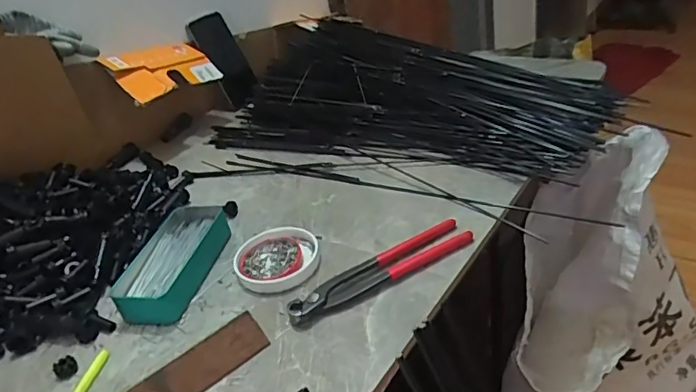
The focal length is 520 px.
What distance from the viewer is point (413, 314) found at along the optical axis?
0.471 metres

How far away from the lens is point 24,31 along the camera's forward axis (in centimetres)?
73.5

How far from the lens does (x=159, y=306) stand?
0.508 meters

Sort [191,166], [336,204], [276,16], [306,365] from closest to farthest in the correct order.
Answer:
[306,365], [336,204], [191,166], [276,16]

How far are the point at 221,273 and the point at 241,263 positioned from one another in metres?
0.025

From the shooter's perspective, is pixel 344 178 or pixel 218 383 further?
pixel 344 178

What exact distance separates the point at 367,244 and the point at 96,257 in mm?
302

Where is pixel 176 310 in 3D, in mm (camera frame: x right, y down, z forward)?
(-169, 113, 518)

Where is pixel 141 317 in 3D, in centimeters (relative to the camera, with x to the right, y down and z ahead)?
(-20.3, 11.9, 51.5)

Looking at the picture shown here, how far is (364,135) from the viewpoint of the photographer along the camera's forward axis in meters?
0.766

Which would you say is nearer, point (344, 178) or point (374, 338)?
point (374, 338)

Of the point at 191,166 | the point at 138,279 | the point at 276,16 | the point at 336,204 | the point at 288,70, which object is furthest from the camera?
the point at 276,16

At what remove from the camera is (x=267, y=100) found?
90.1cm

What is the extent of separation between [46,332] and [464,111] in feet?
1.864

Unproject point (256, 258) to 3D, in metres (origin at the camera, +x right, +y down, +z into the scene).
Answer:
(-0.100, 0.068, 0.571)

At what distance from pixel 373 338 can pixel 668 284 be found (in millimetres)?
657

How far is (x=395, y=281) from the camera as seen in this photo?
50.7 centimetres

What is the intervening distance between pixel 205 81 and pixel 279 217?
1.180ft

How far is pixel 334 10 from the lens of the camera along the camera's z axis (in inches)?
50.03

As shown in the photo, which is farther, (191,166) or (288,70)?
(288,70)

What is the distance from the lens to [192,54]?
0.920 m

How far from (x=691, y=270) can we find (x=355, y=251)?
1.474 metres

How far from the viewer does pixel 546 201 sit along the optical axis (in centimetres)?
84.6
